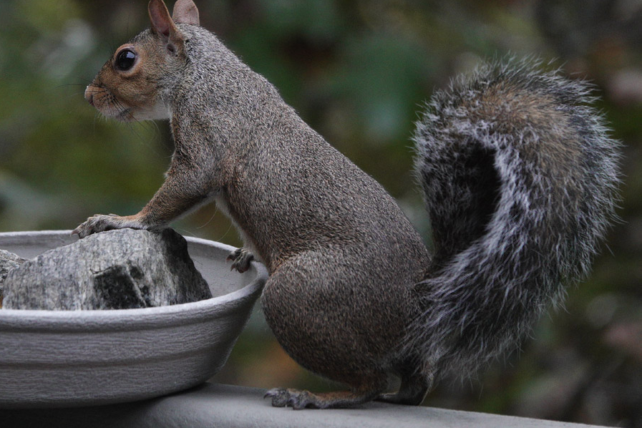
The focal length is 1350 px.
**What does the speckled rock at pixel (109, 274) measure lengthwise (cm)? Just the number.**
10.1

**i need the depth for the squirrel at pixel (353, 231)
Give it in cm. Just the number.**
74.2

